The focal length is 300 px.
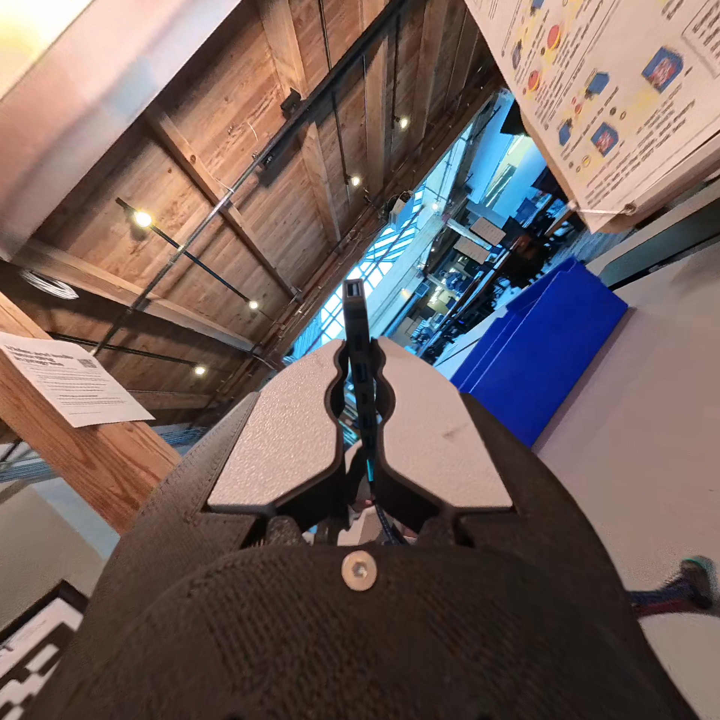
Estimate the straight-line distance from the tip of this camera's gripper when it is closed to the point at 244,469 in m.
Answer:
0.085

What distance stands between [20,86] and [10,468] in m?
2.840

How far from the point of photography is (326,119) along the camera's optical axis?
12.035 ft

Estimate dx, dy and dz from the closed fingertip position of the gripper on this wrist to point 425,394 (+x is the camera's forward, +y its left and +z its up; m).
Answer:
(-0.050, -0.020, -0.019)

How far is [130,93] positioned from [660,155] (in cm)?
165.8

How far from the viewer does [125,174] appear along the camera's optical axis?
7.545 ft

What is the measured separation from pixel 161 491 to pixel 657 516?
0.916ft

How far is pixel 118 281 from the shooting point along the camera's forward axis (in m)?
2.650

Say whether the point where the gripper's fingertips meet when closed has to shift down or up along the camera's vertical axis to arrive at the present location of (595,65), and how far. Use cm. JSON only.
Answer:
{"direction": "up", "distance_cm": 28.3}

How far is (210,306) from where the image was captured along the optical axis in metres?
4.101

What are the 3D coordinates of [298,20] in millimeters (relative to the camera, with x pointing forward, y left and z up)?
(2664, 544, 2998)

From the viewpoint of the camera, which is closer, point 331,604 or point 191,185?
point 331,604

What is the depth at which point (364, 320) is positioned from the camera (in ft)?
0.406

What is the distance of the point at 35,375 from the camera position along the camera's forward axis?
0.850 meters

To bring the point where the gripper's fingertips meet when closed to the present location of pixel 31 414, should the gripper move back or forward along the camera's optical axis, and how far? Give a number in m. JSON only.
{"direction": "forward", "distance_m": 0.712}

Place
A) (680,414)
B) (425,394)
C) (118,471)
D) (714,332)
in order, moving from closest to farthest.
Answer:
(425,394) < (680,414) < (714,332) < (118,471)

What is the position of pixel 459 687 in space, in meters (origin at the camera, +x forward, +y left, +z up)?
(0.039, -0.013, -0.042)

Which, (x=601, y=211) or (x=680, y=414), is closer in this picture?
(x=680, y=414)

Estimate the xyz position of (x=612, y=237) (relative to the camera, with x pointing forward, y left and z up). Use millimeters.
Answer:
(3197, -2673, 1296)

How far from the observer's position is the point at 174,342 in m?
3.946

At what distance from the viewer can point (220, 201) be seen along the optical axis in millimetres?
2631

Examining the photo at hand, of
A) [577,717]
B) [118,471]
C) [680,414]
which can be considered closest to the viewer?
[577,717]

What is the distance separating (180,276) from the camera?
132.32 inches

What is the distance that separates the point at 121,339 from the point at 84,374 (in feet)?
9.134

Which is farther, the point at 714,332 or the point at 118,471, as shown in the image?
the point at 118,471

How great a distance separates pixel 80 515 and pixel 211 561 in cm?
381.9

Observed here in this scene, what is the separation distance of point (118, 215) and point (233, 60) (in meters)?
1.546
